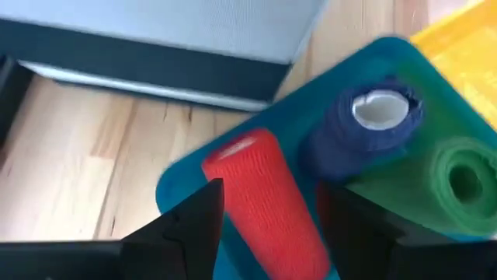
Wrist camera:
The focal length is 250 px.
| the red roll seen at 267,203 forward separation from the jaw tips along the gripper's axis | 1.9 cm |
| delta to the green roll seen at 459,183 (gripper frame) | right by 7.9 cm, then up by 0.3 cm, then back by 0.3 cm |
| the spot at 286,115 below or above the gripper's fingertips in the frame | above |
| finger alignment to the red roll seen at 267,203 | left by 0.1 cm, then down by 2.1 cm |
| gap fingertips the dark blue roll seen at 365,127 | 4.6 cm |
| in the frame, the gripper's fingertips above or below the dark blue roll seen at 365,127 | below |
